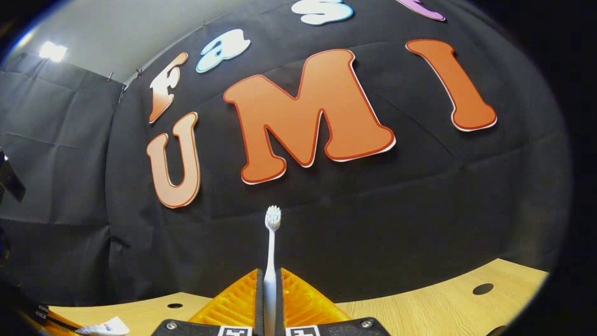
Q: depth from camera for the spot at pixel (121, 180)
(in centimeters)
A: 67.1 cm.
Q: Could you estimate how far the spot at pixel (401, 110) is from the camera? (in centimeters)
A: 41.2 cm.
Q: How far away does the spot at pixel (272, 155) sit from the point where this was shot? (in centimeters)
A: 50.3 cm.
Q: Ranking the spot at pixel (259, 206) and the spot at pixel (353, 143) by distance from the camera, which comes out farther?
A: The spot at pixel (259, 206).
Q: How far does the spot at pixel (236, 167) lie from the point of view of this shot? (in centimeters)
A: 54.2 cm.
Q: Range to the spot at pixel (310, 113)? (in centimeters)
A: 47.3 cm.
